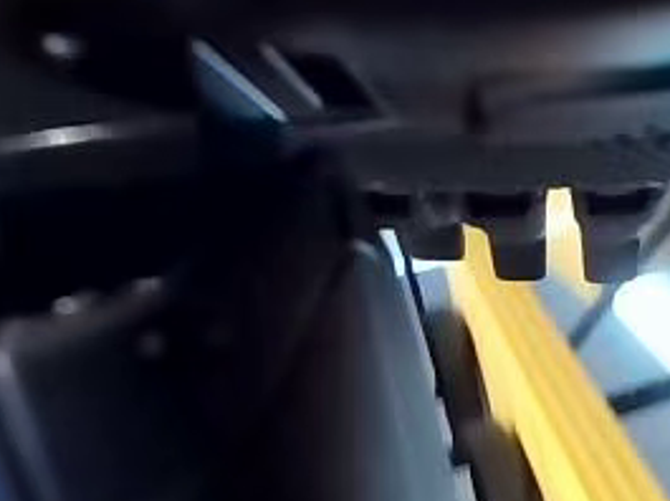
In terms of distance from the camera, does the spot at pixel (438, 439) exceed the spot at pixel (1, 499)? Yes
For the log: distance between the spot at pixel (1, 499) and the spot at pixel (398, 315) in centimeters? Just the number. 3.9
How far is the spot at pixel (317, 72) to the spot at pixel (335, 304) in centimeters? Just the number. 1.8
what is distance of the spot at pixel (264, 155) to the camera
(in centimeters) Just the number. 6.6
Measure how far the spot at pixel (335, 312) and the spot at pixel (438, 439) are from each other. (in centimeters) Just the number. 2.9
